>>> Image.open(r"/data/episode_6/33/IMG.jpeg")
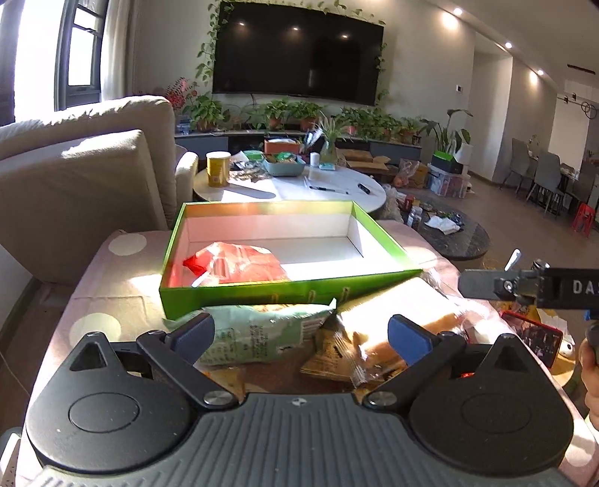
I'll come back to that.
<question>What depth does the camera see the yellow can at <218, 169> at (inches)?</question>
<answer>37.4</answer>
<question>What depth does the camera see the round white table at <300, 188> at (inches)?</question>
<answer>40.3</answer>
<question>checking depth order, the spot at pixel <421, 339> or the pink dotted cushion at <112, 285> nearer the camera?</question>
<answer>spot at pixel <421, 339></answer>
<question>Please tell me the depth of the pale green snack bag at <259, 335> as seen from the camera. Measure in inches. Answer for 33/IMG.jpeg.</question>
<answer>8.0</answer>
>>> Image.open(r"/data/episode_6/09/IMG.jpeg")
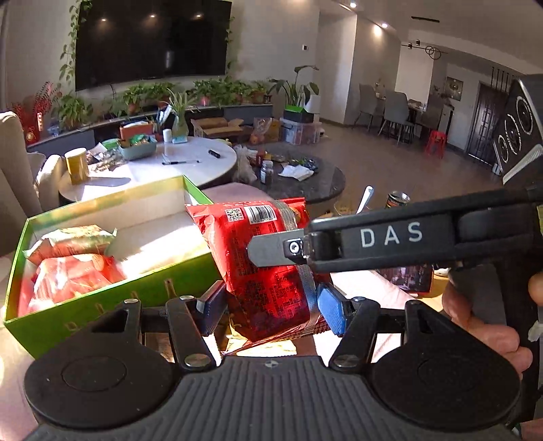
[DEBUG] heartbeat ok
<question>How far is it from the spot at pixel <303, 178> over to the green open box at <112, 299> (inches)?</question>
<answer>37.7</answer>
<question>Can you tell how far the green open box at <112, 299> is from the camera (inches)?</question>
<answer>7.4</answer>
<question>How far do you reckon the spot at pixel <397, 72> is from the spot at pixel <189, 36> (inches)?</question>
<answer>179.5</answer>
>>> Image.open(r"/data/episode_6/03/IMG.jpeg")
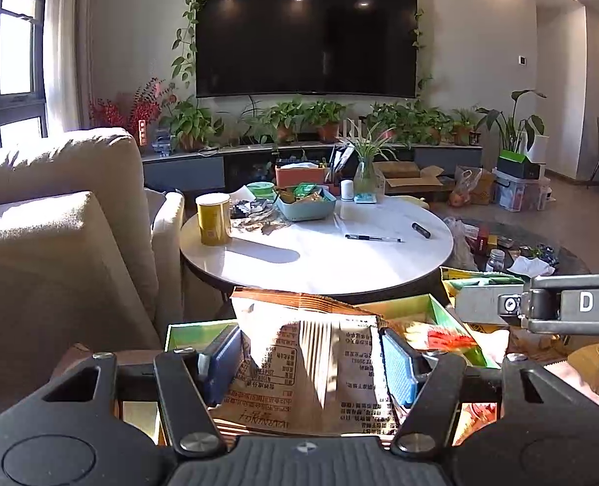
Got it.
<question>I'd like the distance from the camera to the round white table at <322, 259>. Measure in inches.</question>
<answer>33.7</answer>
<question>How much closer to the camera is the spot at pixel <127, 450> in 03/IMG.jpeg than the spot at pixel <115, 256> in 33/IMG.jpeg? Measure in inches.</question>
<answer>12.7</answer>
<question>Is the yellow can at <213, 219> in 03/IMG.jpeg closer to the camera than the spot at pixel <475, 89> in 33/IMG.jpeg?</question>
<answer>yes</answer>
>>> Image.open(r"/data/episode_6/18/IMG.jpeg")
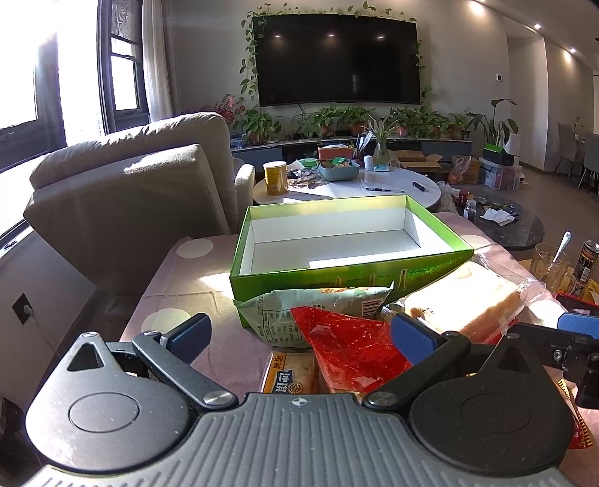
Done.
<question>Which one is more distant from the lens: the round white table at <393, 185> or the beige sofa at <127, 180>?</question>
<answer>round white table</answer>
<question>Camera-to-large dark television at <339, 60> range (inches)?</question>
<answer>85.1</answer>
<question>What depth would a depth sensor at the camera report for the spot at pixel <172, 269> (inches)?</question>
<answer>16.9</answer>
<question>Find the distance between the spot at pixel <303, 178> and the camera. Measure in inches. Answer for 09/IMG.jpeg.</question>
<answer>41.8</answer>
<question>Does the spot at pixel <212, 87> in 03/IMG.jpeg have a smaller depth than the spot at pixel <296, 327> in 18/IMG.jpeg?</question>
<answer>no</answer>
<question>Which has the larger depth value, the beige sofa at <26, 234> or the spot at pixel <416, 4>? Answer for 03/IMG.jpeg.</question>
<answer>spot at pixel <416, 4></answer>
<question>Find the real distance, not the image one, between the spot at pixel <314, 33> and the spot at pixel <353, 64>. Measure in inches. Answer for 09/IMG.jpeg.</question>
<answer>41.0</answer>
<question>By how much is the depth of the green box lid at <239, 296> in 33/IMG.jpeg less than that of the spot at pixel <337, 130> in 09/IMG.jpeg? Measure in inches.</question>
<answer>144.5</answer>
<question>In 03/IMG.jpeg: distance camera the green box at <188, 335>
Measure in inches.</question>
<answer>13.3</answer>
